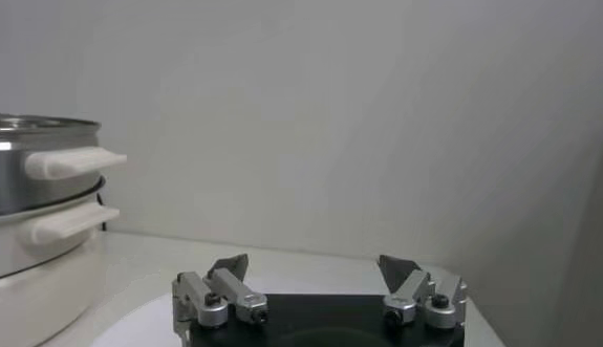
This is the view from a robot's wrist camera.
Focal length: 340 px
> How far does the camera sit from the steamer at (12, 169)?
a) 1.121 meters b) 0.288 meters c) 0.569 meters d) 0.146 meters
b)
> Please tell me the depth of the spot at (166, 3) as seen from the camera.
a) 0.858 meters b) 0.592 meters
b)
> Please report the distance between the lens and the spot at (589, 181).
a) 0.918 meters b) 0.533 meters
b)
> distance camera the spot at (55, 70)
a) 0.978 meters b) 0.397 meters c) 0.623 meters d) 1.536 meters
c)
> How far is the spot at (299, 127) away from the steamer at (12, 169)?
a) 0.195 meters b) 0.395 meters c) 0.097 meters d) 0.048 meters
b)
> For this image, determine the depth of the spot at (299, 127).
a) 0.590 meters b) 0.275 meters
a)
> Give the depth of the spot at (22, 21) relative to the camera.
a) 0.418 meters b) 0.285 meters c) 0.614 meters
c)
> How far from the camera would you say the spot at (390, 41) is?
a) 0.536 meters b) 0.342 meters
a)
